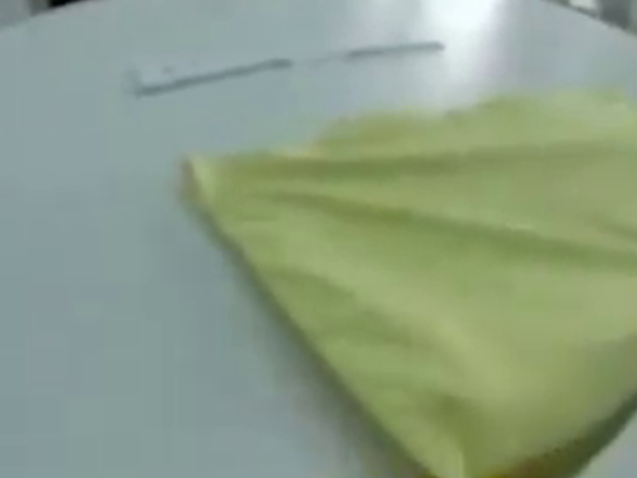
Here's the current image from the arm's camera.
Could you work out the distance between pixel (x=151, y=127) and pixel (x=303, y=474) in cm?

24.7 cm

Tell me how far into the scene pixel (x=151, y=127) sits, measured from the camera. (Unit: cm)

30.7 cm

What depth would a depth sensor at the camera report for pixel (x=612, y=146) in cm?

27.6 cm

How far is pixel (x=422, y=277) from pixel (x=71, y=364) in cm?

13.3 cm

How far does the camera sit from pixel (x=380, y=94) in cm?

33.9 cm

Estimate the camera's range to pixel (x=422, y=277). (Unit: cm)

17.5 cm

